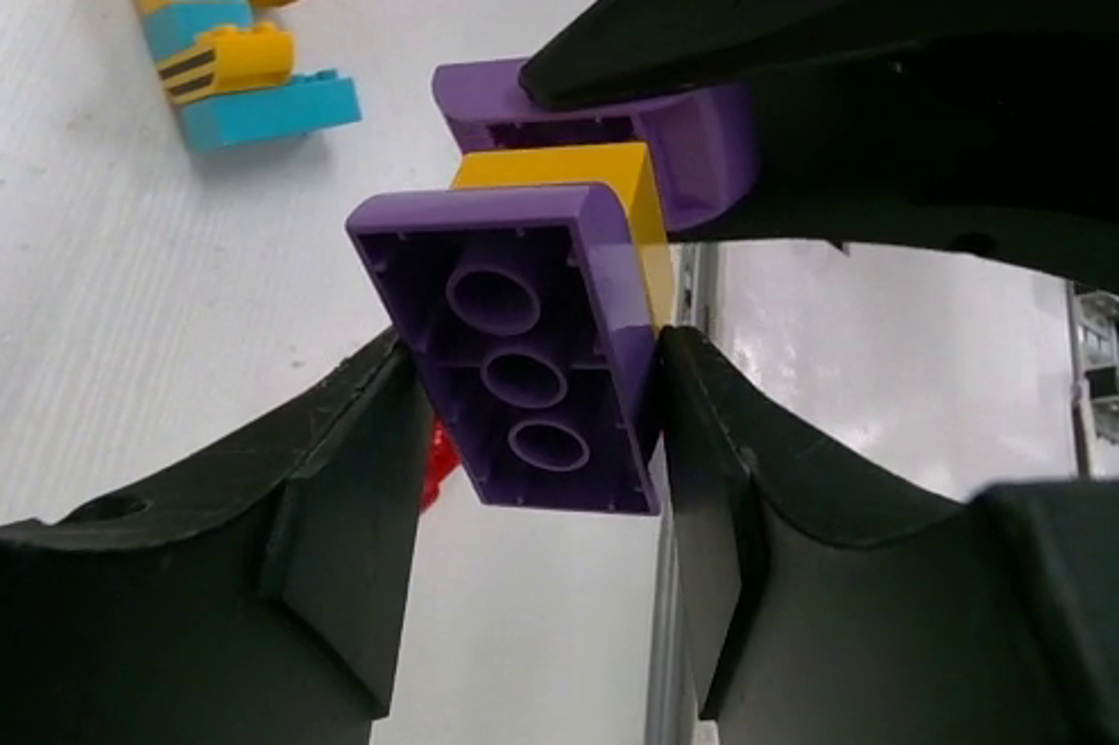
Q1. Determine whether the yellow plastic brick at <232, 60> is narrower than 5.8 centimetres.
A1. yes

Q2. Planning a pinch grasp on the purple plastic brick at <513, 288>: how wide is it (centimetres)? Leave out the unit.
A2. 3.6

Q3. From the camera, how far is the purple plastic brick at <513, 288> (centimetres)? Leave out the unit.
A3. 12.5

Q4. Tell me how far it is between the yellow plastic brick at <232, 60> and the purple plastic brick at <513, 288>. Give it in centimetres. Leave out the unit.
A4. 25.0

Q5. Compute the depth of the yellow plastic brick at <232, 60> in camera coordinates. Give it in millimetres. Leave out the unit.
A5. 331

